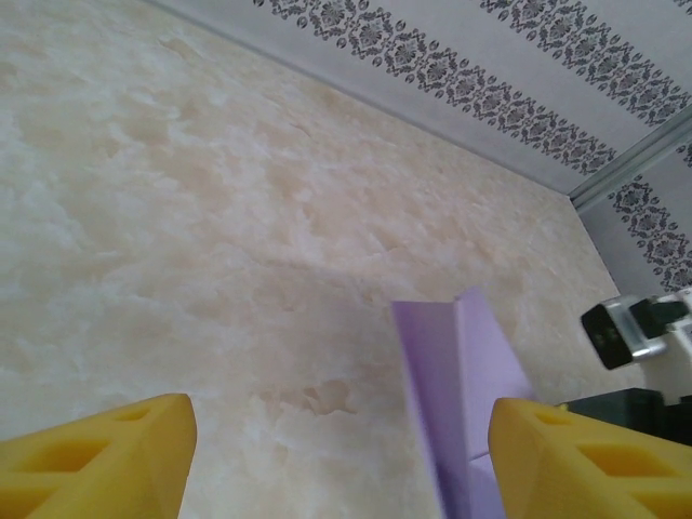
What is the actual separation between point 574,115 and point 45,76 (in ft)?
2.481

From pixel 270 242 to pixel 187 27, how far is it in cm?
29.8

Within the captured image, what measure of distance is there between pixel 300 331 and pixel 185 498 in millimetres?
141

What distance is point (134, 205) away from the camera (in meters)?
0.327

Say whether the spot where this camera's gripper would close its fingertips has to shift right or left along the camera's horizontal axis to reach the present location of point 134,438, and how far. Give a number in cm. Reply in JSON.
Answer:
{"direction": "left", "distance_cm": 3.5}

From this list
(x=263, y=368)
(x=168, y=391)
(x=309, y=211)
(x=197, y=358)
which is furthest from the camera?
(x=309, y=211)

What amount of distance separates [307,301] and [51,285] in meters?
0.184

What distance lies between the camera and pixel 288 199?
41.8 centimetres

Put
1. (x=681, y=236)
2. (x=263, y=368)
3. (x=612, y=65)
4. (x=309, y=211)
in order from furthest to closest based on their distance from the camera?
(x=681, y=236) → (x=612, y=65) → (x=309, y=211) → (x=263, y=368)

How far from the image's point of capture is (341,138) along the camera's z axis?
1.722 feet

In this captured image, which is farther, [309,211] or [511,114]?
[511,114]

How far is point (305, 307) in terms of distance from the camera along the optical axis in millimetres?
359

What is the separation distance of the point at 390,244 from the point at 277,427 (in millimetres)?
239

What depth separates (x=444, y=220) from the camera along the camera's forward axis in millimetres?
548

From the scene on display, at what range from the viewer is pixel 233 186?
0.390 metres

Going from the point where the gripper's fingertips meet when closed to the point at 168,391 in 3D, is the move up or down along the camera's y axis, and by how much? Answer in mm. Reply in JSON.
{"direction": "down", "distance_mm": 47}

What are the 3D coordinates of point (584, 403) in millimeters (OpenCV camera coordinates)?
(139, 80, 238)

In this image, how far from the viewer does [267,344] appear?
0.323m

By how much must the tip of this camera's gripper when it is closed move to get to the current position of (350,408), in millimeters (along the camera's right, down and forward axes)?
(9, 78, 236)

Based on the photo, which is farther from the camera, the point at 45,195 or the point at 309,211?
the point at 309,211

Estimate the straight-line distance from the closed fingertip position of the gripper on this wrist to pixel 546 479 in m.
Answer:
0.041

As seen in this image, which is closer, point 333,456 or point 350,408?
point 333,456

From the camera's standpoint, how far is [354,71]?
2.002 feet

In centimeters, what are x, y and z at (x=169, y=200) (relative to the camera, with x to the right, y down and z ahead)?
(-13.8, -5.1, 34.6)

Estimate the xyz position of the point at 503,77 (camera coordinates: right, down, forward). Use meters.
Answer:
(0.254, -0.287, 0.651)

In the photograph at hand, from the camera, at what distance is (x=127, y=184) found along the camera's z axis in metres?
0.333

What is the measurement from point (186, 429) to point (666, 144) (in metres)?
0.959
